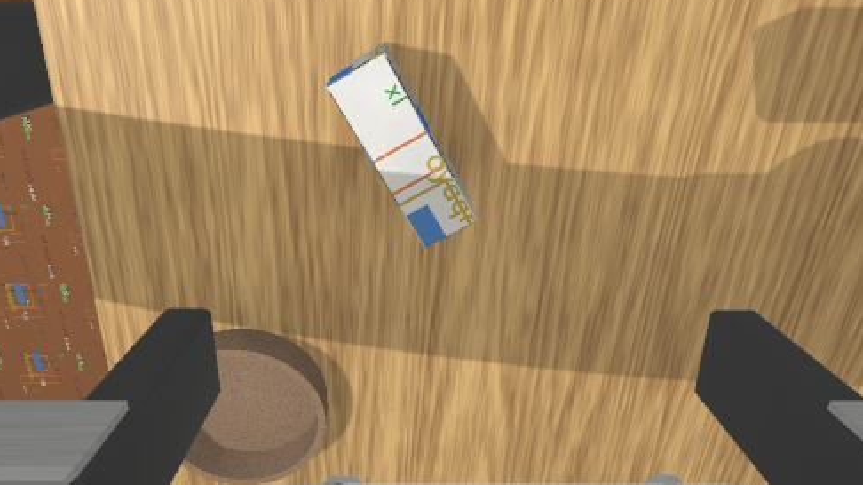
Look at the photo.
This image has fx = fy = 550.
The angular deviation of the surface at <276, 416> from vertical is 90°.
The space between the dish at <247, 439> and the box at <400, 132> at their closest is 104 mm.
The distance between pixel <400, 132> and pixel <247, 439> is 222 mm.
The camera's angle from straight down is 25°.
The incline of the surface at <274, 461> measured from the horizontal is 86°.
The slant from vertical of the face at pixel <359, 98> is 90°.
